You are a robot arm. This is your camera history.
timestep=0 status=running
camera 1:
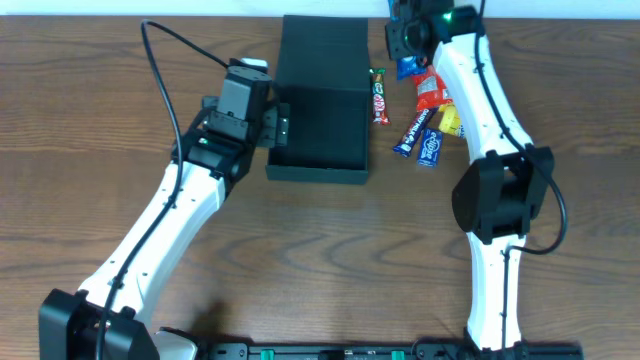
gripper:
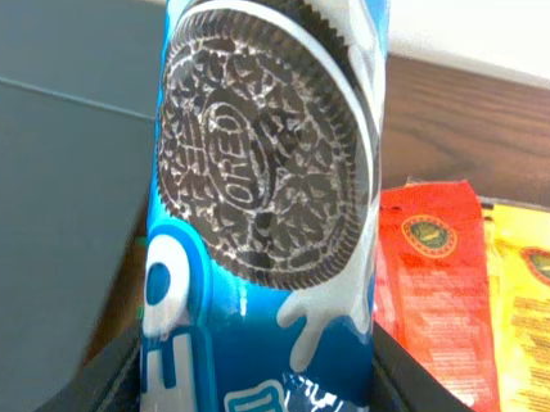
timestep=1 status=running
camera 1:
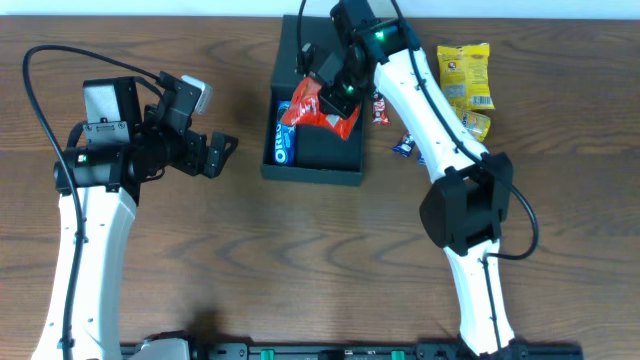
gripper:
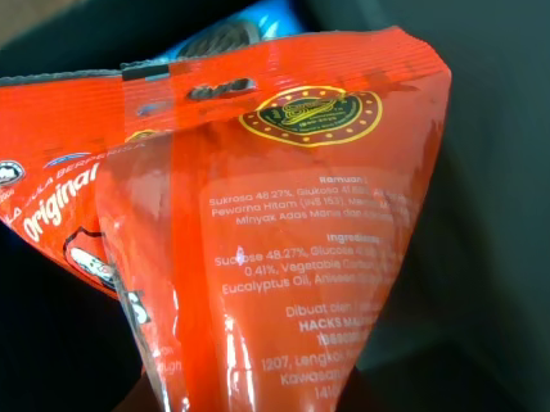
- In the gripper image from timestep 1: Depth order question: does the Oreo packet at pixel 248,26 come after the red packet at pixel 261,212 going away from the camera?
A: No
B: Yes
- B
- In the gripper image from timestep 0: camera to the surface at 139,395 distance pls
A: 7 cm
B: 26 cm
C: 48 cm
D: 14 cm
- A
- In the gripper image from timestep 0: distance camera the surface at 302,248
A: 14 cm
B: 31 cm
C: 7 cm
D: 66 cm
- C
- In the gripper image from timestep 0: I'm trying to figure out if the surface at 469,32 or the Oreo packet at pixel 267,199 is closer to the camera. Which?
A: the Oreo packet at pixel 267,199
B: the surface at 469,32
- A
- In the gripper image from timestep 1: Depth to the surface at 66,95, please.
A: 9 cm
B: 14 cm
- A
